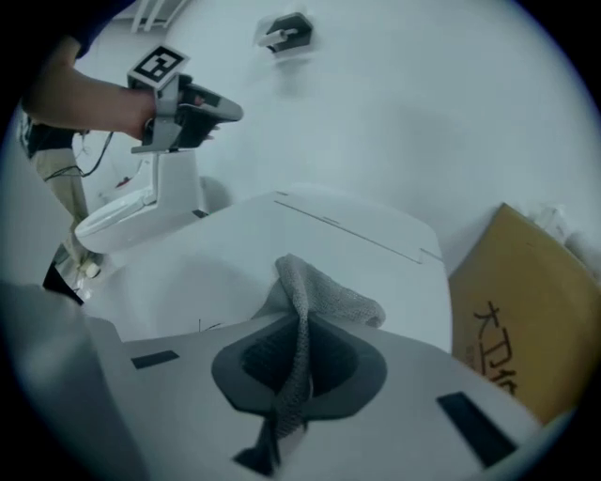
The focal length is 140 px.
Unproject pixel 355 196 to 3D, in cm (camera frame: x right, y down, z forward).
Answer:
(18.6, -15.3, 47.0)

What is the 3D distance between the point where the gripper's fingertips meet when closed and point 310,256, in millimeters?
86

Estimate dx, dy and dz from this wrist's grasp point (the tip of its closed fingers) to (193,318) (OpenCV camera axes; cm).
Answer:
(-9.6, 2.1, -0.1)

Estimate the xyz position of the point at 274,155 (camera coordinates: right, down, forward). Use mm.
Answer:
(-119, -366, 553)

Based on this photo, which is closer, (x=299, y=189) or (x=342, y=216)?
(x=342, y=216)

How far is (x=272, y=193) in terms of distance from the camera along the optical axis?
0.34m

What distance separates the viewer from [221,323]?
0.11 metres

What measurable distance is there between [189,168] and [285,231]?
2.293ft

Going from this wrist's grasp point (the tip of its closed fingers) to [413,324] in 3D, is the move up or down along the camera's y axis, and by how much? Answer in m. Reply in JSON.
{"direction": "down", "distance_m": 0.038}

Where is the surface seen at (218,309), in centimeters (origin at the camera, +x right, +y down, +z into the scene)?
(-8.1, 6.7, 11.8)

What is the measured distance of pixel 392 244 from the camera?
221 mm

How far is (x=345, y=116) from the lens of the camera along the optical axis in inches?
13.93

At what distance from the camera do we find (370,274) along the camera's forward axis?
169 mm

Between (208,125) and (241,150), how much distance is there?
545mm

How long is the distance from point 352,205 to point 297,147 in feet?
1.13

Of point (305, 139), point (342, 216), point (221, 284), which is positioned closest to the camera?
point (221, 284)

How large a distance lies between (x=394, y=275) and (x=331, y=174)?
1.369 ft

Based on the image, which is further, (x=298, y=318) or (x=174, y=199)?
(x=174, y=199)

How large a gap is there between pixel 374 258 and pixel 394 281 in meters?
0.04

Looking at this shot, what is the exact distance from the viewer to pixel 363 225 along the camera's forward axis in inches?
10.20

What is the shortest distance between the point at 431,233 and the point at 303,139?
0.51 m

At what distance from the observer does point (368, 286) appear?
15.6cm

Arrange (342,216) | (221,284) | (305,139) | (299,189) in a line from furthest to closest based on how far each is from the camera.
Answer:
1. (305,139)
2. (299,189)
3. (342,216)
4. (221,284)

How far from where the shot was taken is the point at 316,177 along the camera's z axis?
508 mm

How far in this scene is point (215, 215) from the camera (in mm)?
241

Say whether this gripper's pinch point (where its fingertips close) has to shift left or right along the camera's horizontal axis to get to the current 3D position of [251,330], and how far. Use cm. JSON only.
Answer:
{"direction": "left", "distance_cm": 2.2}

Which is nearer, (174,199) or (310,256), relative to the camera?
(310,256)
